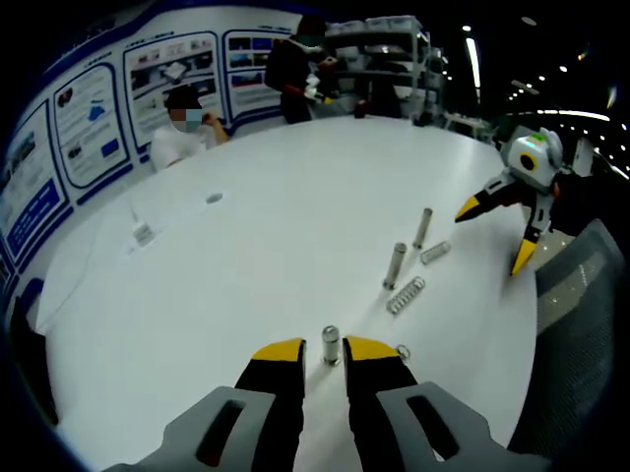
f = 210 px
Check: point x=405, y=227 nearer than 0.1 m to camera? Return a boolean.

false

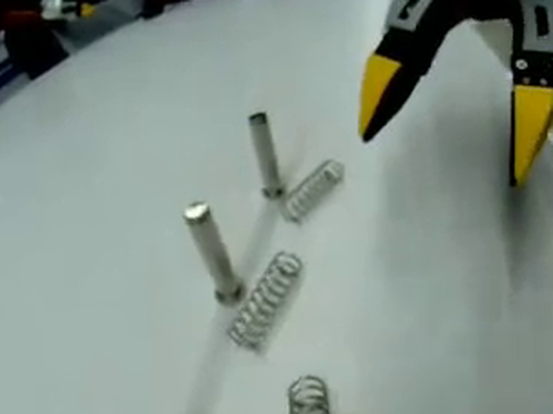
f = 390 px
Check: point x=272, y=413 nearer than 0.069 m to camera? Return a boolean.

false

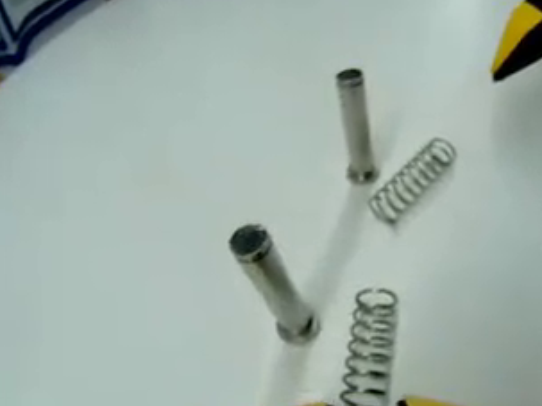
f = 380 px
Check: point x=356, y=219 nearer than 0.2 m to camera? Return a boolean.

true

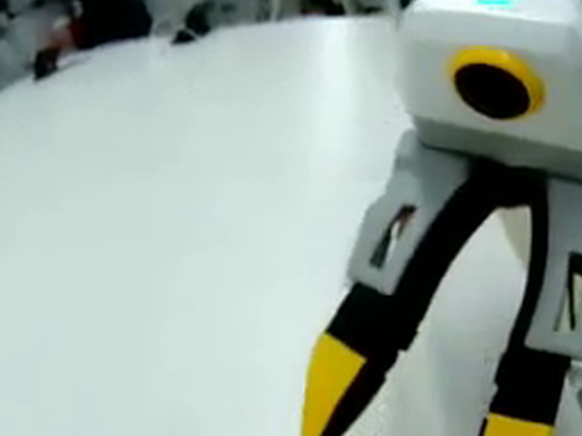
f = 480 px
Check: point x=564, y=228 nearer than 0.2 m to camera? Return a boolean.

true

